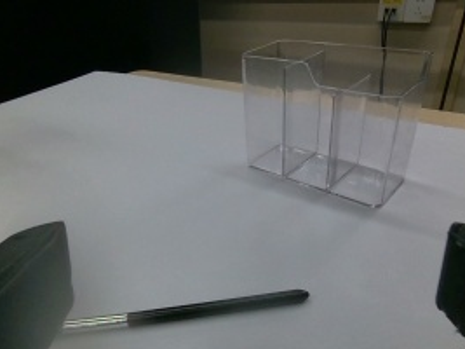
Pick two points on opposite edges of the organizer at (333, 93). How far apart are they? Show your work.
Real size ≈ 11.7 cm
Edge pixels: (325, 190), (338, 44)
Apparent size = √((338 − 325)² + (190 − 44)²) = 147 px
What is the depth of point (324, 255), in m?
0.245
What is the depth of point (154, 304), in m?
0.223
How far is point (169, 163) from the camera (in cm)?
37.3
